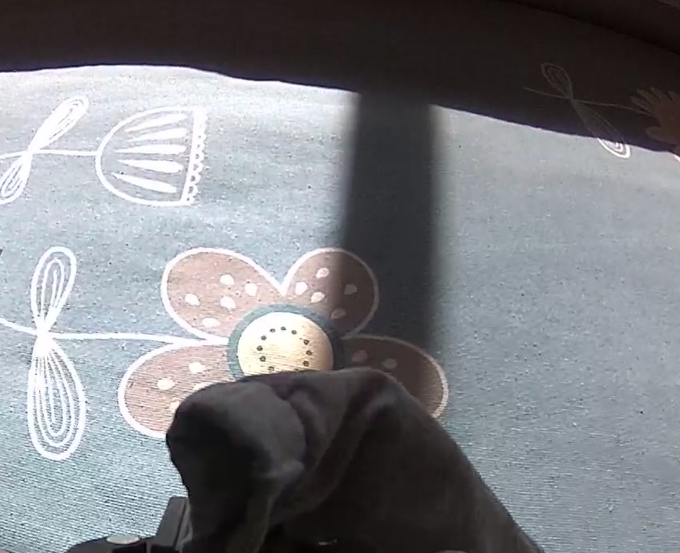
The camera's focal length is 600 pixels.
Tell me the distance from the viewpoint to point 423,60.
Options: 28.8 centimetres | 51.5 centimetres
51.5 centimetres
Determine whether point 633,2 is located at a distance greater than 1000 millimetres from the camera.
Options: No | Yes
No
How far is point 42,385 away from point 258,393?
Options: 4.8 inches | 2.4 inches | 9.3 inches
9.3 inches
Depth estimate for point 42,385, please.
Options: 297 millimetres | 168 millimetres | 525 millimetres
297 millimetres
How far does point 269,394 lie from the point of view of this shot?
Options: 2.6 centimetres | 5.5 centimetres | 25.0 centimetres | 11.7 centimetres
11.7 centimetres
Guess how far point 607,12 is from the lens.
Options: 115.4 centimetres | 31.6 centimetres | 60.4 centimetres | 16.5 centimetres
60.4 centimetres
